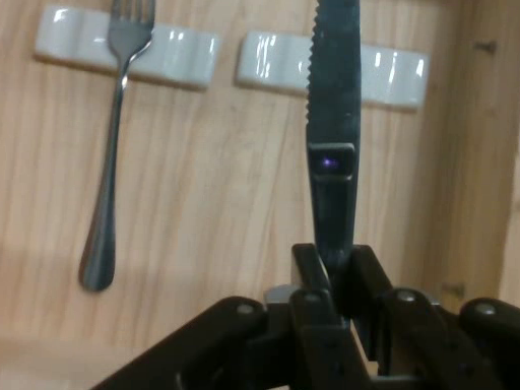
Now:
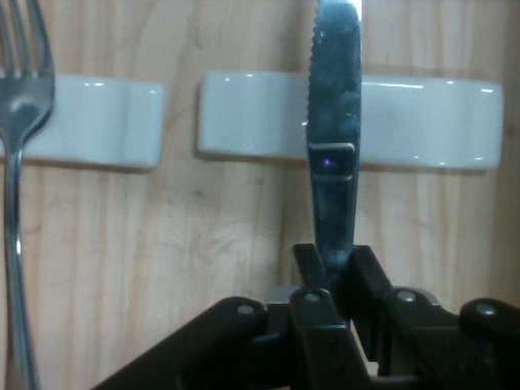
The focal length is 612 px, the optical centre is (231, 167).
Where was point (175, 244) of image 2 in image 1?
[214, 138]
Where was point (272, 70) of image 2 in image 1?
[289, 33]
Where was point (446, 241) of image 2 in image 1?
[388, 154]
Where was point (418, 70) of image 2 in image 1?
[379, 44]
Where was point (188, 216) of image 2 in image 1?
[225, 122]
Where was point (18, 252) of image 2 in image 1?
[114, 132]
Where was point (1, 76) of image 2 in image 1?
[122, 20]
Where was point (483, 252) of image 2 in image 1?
[411, 163]
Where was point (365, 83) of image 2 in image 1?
hidden
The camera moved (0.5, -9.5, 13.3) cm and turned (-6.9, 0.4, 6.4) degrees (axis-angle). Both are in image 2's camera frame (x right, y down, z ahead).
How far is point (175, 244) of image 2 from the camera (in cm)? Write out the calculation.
Match in image 1: (214, 138)
Lens distortion: small
With the camera's turn undone = (214, 138) rotated by (6.9, -0.4, -6.4) degrees = (202, 66)
Shift in y = 66 − 244 = -178 px
Pixels from centre = 66 − 167 = -101 px
Depth = (focal length × move down − pixels from centre × move ahead) ÷ shift = (612 × (-9.5) − (-101) × 13.3) ÷ (-178) = (-5814 − (-1343.3)) ÷ (-178) = -4470.7 ÷ (-178) = 25.1 cm
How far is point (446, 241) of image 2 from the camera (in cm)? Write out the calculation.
Match in image 1: (388, 154)
Lens distortion: small
With the camera's turn undone = (388, 154) rotated by (6.9, -0.4, -6.4) degrees = (379, 62)
Shift in y = 62 − 241 = -179 px
Pixels from centre = 62 − 167 = -105 px
Depth = (focal length × move down − pixels from centre × move ahead) ÷ shift = (612 × (-9.5) − (-105) × 13.3) ÷ (-179) = (-5814 − (-1396.5)) ÷ (-179) = -4417.5 ÷ (-179) = 24.7 cm
